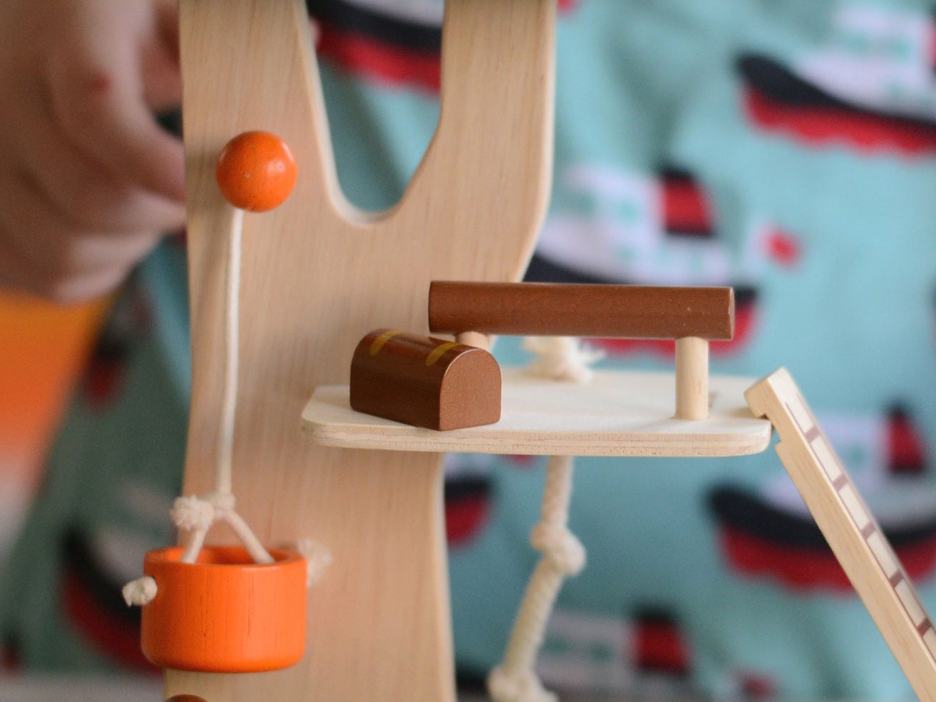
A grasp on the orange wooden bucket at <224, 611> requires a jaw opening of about 34 mm.
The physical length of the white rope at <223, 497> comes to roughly 80 mm.
